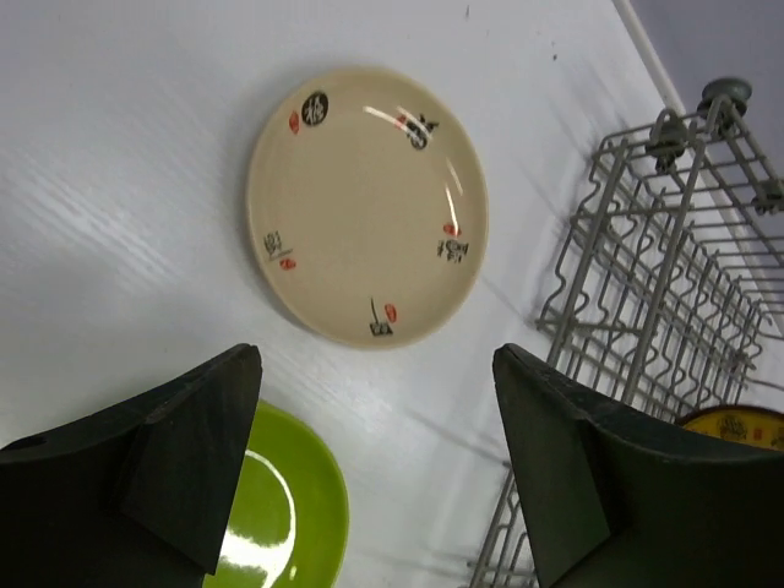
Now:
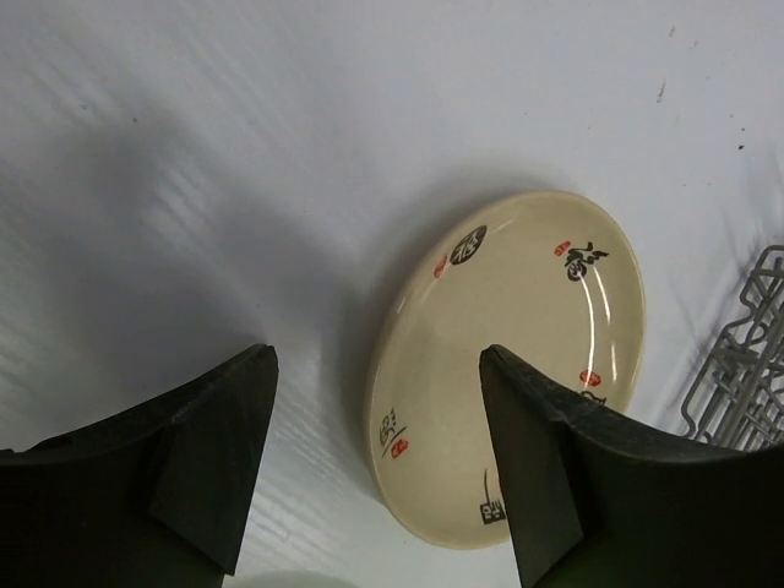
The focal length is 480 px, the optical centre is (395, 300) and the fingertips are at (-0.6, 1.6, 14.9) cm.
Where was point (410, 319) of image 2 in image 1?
[278, 162]
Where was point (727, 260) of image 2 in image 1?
[569, 149]
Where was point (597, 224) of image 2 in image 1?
[423, 99]
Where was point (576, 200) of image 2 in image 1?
[398, 77]
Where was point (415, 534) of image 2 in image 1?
[318, 333]
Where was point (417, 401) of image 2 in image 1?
[298, 232]
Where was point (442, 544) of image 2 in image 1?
[343, 343]
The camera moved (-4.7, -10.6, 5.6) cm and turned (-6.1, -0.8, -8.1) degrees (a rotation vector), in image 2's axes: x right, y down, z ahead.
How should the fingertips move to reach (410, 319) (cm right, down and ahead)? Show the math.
Same point in image 1: (278, 162)
Lens distortion: small
Corrected for the turn = (278, 162) rotated by (6.1, 0.8, 8.1) degrees = (306, 90)
Parallax in y = 90 - 319 = -229 px
Pixels from centre = 90 - 300 = -210 px
Depth = (focal length · move down - pixels from centre · move ahead) / parallax = (480 · (-10.6) - (-210) · 5.6) / (-229) = (-5088 - (-1176)) / (-229) = -3912 / (-229) = 17.1 cm
Right of the camera = (x - centre x) · depth / focal length = (410 - 395) · 17.1 / 480 = 0.5 cm
Down from the camera = (y - centre y) · depth / focal length = (319 - 300) · 17.1 / 480 = 0.7 cm
From the fingertips = (right, down, depth) - fingertips = (0.5, 0.7, 17.1) - (-0.6, 1.6, 14.9) = (1.1, -0.9, 2.2) cm
Would the fingertips close on that exact spot? no
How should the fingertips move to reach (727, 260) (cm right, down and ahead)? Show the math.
Same point in image 1: (569, 149)
Lens distortion: small
Corrected for the turn = (569, 149) rotated by (6.1, 0.8, 8.1) degrees = (608, 118)
Parallax in y = 118 - 260 = -142 px
Pixels from centre = 118 - 300 = -182 px
Depth = (focal length · move down - pixels from centre · move ahead) / parallax = (480 · (-10.6) - (-182) · 5.6) / (-142) = (-5088 - (-1019.2)) / (-142) = -4068.8 / (-142) = 28.7 cm
Right of the camera ≈ 20.1 cm
Down from the camera ≈ -2.4 cm
From the fingertips = (right, down, depth) - fingertips = (20.1, -2.4, 28.7) - (-0.6, 1.6, 14.9) = (20.7, -4.0, 13.8) cm
Would the fingertips close on that exact spot? no
